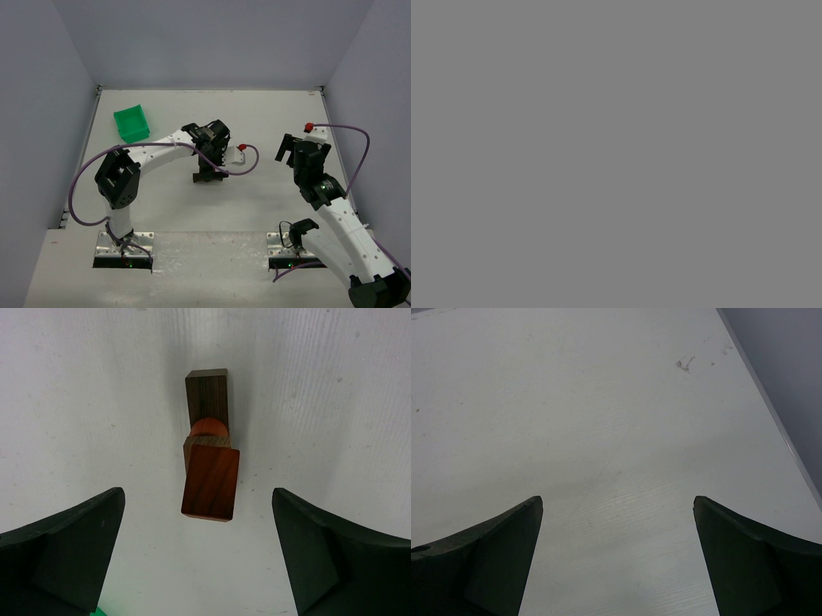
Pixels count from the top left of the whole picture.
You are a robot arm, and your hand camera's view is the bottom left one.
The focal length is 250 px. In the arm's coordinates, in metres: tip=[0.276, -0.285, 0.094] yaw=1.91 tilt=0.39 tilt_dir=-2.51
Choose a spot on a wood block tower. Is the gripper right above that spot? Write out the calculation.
Wood block tower: pixel (207, 398)
Going straight down, the gripper lands at: (198, 495)
Offset right in the picture ≈ -0.001 m
Offset up in the picture ≈ 0.048 m
Picture right, in the arm's axes = (cos(yaw), sin(yaw)) = (cos(1.91), sin(1.91)) = (-0.333, 0.943)
Picture up, in the arm's axes = (-sin(yaw), cos(yaw)) = (-0.943, -0.333)
Move = offset right × picture right + offset up × picture up = -0.001 × (-0.333, 0.943) + 0.048 × (-0.943, -0.333) = (-0.045, -0.017) m
Target = tip + move = (0.276, -0.285) + (-0.045, -0.017) = (0.231, -0.302) m
Distance to move = √((-0.045)² + (-0.017)²) = 0.048 m
Lined up (within 0.02 m)? 0.048 ≥ 0.02, so no
